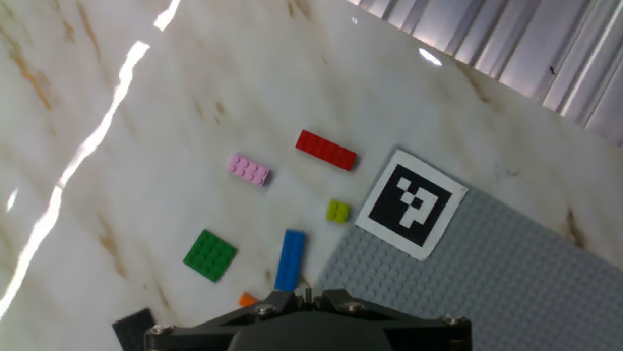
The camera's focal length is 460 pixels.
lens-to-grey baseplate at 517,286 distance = 37.1 cm
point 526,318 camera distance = 37.2 cm
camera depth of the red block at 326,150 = 36.8 cm
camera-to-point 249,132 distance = 37.7 cm
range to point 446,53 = 37.5 cm
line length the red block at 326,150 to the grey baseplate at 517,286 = 18.9 cm
